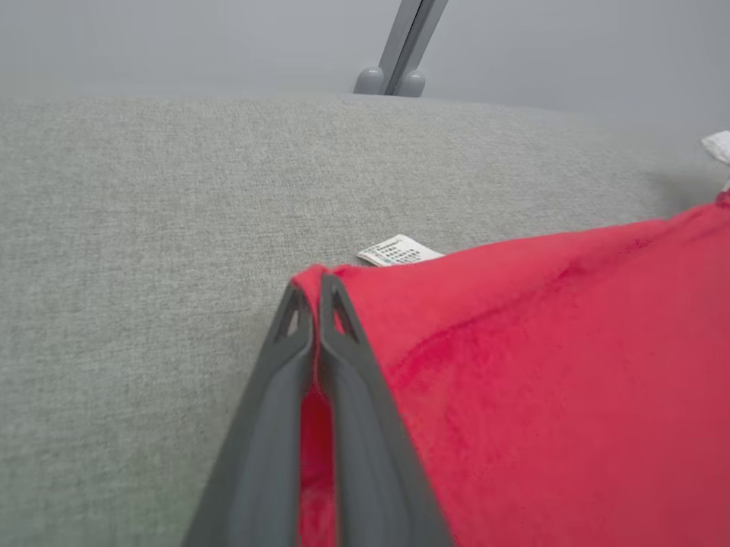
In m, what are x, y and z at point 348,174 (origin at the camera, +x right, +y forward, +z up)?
(-0.009, 0.196, 0.053)

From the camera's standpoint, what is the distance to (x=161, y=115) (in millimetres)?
191

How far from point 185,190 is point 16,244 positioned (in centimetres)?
6.7

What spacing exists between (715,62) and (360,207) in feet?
2.865

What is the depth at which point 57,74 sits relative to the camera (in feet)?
1.324

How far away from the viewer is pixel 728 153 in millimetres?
248

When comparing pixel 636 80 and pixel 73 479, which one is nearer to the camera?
pixel 73 479

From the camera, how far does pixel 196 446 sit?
105 mm

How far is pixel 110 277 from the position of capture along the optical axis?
12.6cm

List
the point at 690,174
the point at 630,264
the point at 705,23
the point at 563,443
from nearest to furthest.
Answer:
the point at 563,443
the point at 630,264
the point at 690,174
the point at 705,23

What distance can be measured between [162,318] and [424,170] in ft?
0.519

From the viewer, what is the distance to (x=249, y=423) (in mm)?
62

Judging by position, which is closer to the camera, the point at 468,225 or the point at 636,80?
the point at 468,225

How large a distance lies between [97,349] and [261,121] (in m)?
0.153

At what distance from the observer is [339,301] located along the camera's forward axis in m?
0.090

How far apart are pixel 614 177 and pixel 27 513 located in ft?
1.108

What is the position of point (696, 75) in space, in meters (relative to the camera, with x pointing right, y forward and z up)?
(0.602, 0.699, 0.361)

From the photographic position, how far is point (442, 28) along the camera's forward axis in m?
0.512

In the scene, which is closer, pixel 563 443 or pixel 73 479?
pixel 73 479

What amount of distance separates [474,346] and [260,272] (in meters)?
0.088

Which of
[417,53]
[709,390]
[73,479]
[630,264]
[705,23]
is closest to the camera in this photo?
[73,479]

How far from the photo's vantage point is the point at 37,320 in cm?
11.1

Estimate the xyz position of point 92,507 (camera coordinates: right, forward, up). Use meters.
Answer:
(-0.072, 0.090, -0.062)
